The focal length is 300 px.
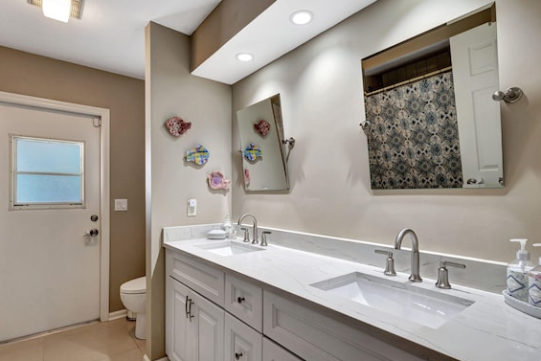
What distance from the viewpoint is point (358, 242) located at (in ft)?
4.96

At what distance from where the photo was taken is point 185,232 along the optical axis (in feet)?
7.20

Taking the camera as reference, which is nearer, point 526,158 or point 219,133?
point 526,158

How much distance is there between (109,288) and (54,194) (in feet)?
3.33

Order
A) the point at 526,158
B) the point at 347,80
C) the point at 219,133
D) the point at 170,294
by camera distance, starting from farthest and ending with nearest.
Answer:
the point at 219,133 → the point at 170,294 → the point at 347,80 → the point at 526,158

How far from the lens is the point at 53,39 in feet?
7.56

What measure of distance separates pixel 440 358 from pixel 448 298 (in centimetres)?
47

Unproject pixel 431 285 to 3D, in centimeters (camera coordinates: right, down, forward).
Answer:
(63, 41, 116)

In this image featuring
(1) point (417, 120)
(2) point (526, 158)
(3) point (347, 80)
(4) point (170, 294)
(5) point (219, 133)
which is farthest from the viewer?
(5) point (219, 133)

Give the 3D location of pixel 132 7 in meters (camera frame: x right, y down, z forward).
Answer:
(-0.90, -1.13, 1.93)

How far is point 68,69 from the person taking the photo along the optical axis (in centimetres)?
267

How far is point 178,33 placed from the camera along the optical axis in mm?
2262

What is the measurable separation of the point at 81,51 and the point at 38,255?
1783mm

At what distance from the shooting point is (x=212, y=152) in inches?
95.9

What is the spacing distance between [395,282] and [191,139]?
5.68 feet

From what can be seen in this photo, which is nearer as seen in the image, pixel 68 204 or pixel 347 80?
pixel 347 80

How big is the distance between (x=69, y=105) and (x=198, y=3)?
160 centimetres

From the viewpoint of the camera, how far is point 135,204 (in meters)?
2.98

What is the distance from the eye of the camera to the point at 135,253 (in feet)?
9.73

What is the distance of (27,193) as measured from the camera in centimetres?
248

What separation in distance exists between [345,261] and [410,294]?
42cm

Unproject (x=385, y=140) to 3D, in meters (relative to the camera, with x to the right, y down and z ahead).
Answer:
(0.56, -0.20, 1.45)
